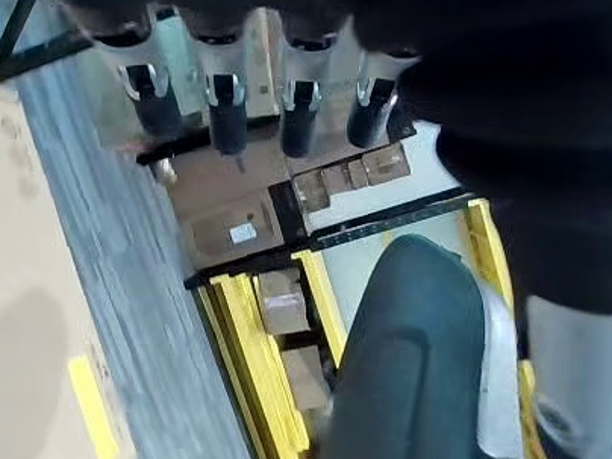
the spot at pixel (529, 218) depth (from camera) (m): 0.072
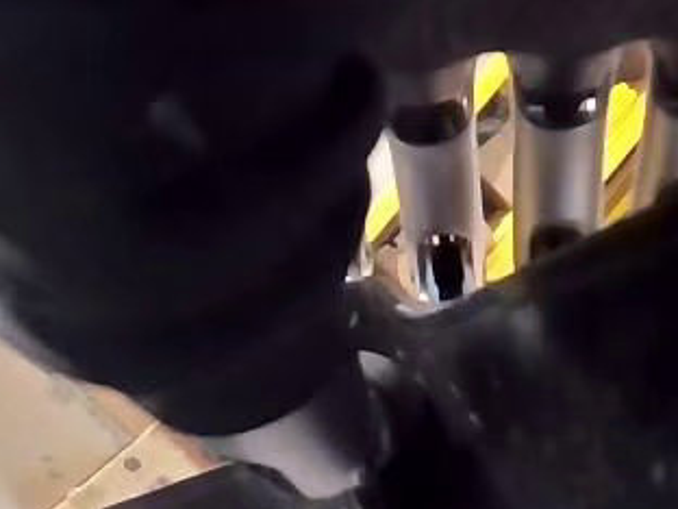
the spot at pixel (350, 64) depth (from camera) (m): 0.068
